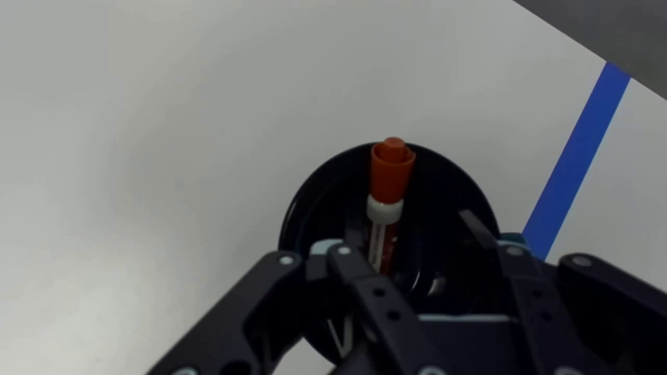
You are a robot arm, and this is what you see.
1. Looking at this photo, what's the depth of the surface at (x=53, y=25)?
258 mm.
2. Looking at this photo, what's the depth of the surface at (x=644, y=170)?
293 mm.
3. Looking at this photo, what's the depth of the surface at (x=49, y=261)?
234 mm.
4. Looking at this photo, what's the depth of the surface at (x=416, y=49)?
287 mm.
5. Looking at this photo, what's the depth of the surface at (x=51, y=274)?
233 mm.
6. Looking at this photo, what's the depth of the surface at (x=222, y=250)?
247 mm.
